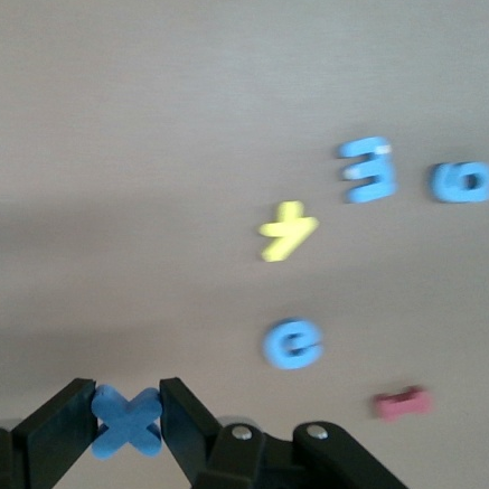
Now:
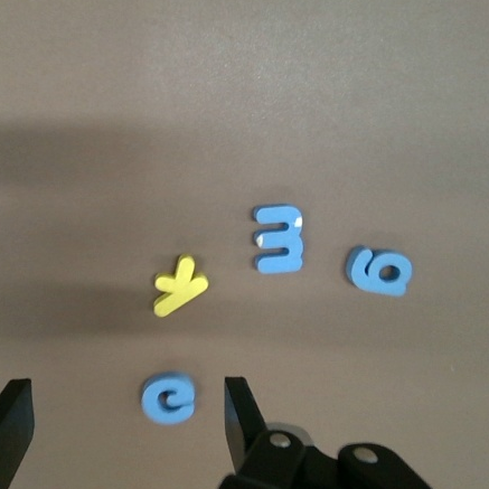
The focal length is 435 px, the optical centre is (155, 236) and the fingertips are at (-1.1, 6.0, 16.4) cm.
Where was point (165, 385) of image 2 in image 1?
[287, 330]
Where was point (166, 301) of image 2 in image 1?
[277, 246]
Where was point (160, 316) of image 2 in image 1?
[273, 261]
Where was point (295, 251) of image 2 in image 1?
[387, 176]
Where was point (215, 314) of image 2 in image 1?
[324, 249]
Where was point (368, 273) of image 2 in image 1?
[455, 185]
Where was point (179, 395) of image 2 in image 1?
[303, 338]
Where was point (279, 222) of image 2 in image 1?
[367, 153]
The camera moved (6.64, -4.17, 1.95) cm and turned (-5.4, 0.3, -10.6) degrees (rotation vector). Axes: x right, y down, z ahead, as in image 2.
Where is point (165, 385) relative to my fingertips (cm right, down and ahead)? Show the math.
In image 1: (287, 330)
Lens distortion: small
Corrected for the turn = (287, 330) rotated by (5.4, -0.3, 10.6) degrees = (267, 310)
Disparity in x = 267 - 165 = 102 px
Pixels from centre = 267 - 155 = 112 px
Depth = (focal length × move right - pixels from centre × move ahead) / disparity = (435 × 6.64 - 112 × 1.95) / 102 = (2888.4 - 218.4) / 102 = 2670 / 102 = 26.2 cm
Right of the camera = (x - centre x) × depth / focal length = (165 - 155) × 26.2 / 435 = 0.6 cm
Down from the camera = (y - centre y) × depth / focal length = (385 - 236) × 26.2 / 435 = 9.0 cm
Offset = (right, down, depth) - fingertips = (0.6, 9.0, 26.2) - (-1.1, 6.0, 16.4) = (1.7, 3.0, 9.8) cm
Between the fingers? no
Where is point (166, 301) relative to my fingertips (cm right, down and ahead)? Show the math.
In image 1: (277, 246)
Lens distortion: small
Corrected for the turn = (277, 246) rotated by (5.4, -0.3, 10.6) degrees = (274, 227)
Disparity in x = 274 - 166 = 108 px
Pixels from centre = 274 - 155 = 119 px
Depth = (focal length × move right - pixels from centre × move ahead) / disparity = (435 × 6.64 - 119 × 1.95) / 108 = (2888.4 - 232.05) / 108 = 2656.35 / 108 = 24.6 cm
Right of the camera = (x - centre x) × depth / focal length = (166 - 155) × 24.6 / 435 = 0.6 cm
Down from the camera = (y - centre y) × depth / focal length = (301 - 236) × 24.6 / 435 = 3.7 cm
Offset = (right, down, depth) - fingertips = (0.6, 3.7, 24.6) - (-1.1, 6.0, 16.4) = (1.7, -2.3, 8.2) cm
Between the fingers? no
